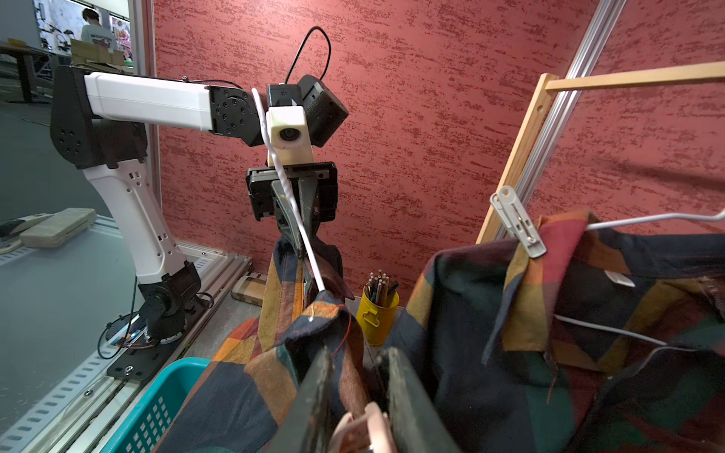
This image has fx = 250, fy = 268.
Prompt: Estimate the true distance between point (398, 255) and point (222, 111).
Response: approximately 60.0 centimeters

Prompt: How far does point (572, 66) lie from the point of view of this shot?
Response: approximately 59.9 centimeters

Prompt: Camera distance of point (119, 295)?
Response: approximately 57.3 centimeters

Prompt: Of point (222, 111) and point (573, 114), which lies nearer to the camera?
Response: point (222, 111)

